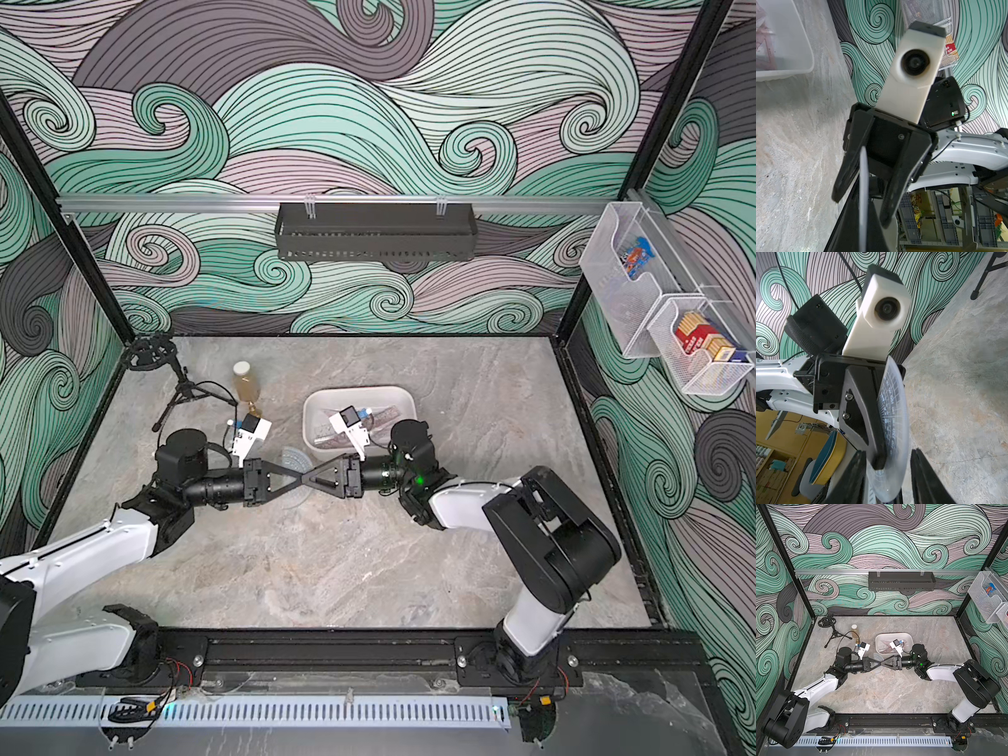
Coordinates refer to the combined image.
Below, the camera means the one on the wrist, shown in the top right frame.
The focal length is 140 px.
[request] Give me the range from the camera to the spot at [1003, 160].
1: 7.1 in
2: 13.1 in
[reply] 2
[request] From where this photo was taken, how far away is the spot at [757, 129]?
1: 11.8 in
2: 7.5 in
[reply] 2
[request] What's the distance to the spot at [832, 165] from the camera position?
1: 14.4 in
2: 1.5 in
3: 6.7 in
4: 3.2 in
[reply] 1
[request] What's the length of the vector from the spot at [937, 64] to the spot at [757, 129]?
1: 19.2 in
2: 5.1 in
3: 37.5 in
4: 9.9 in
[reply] 4
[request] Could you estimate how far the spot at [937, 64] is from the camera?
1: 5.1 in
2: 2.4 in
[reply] 1
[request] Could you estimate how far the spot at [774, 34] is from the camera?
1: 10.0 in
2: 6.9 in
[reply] 1
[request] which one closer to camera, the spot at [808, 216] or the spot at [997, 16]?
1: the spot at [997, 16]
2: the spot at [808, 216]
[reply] 2
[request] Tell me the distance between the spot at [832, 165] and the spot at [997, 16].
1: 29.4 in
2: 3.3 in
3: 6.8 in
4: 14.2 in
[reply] 1
